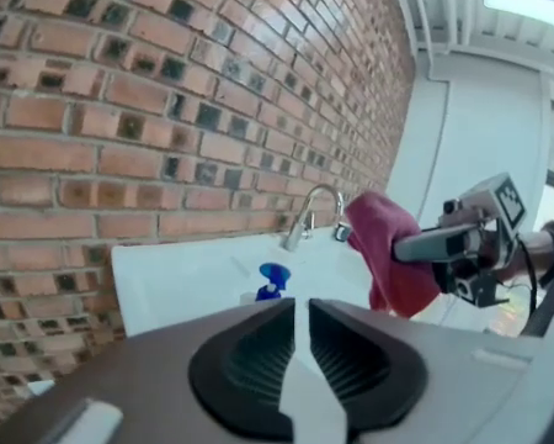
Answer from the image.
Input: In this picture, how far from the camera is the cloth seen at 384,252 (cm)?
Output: 16.1 cm
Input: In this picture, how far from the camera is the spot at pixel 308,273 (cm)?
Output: 59.1 cm
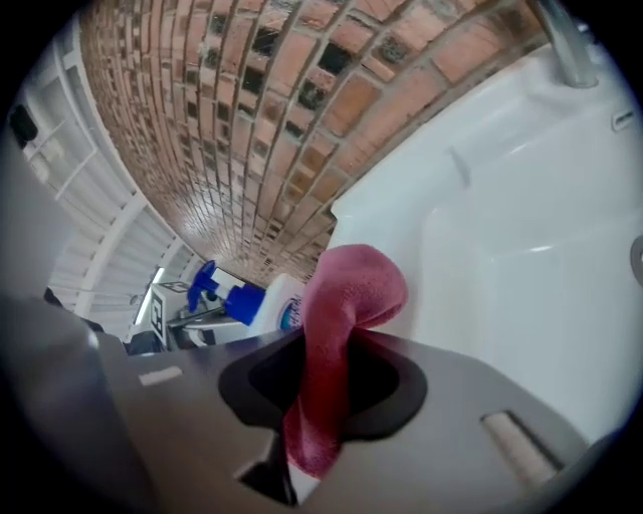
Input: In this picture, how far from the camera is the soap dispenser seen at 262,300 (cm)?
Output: 12.8 cm
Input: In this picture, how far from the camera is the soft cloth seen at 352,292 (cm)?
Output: 8.9 cm
